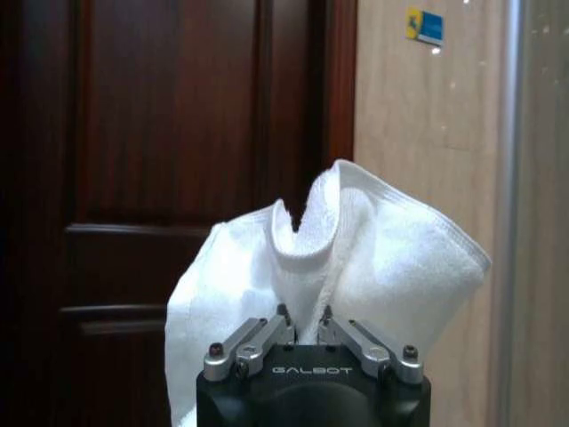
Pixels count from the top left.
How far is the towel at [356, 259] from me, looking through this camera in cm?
21
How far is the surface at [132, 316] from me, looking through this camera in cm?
67
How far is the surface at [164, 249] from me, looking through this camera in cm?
69
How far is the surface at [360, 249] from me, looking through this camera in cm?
21
